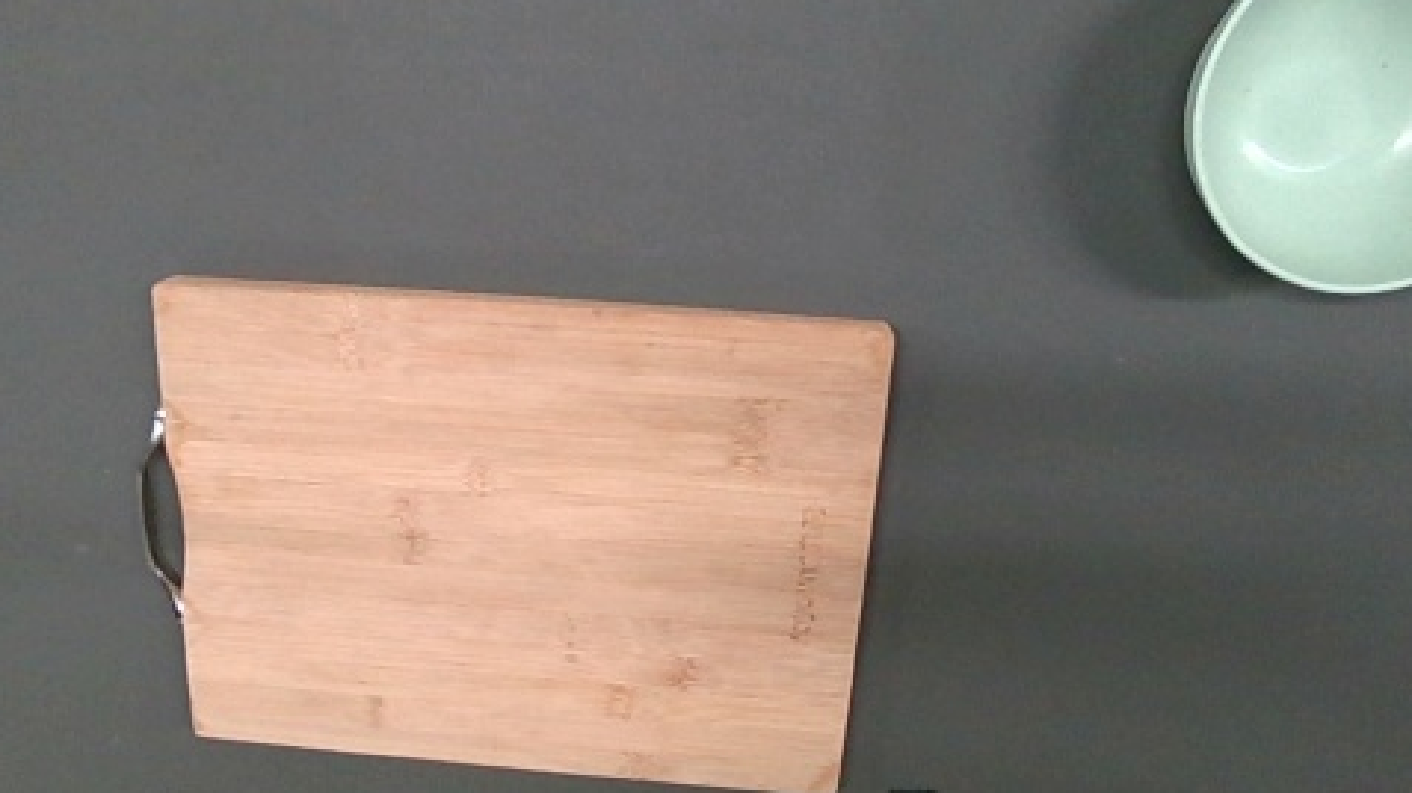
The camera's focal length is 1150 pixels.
Give your best guess for how wide the wooden cutting board is. Use inches.
=> 12.7
What's the camera depth reading for the wooden cutting board, in inches?
=> 21.1
